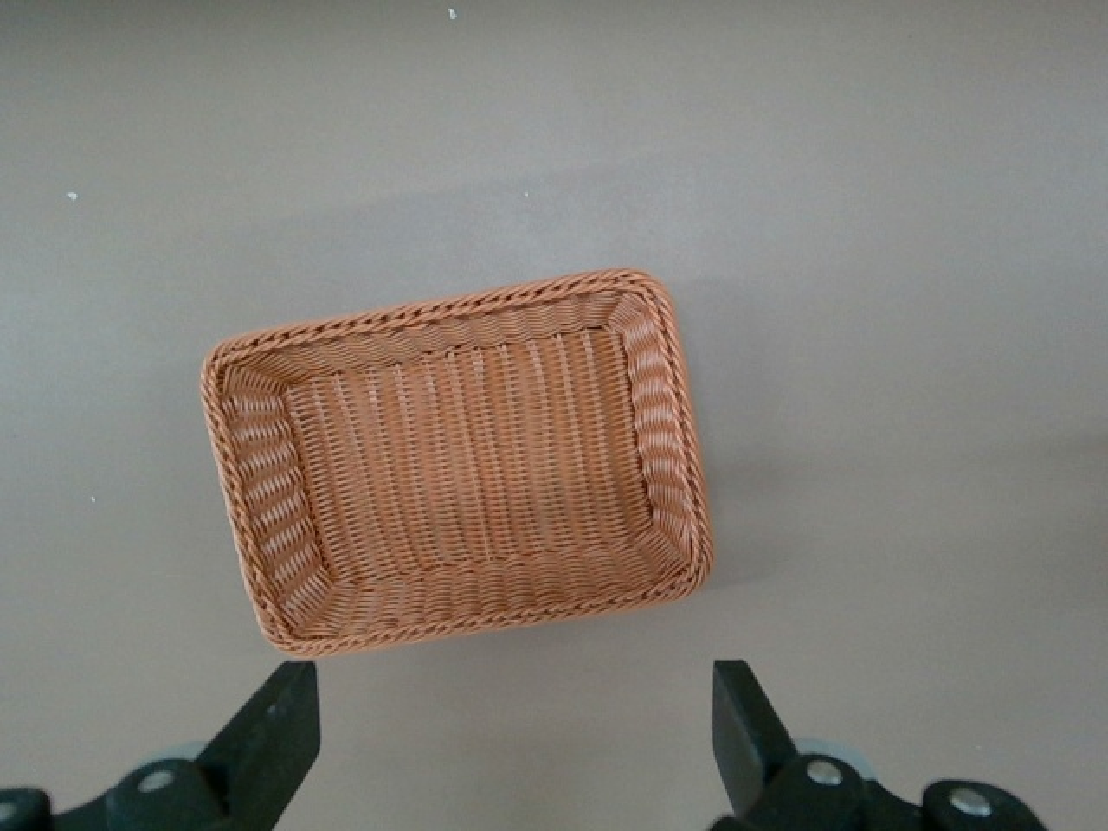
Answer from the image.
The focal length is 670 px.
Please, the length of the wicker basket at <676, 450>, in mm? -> 345 mm
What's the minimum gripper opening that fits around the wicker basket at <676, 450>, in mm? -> 240 mm
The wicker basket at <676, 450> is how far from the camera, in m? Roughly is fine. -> 0.49 m
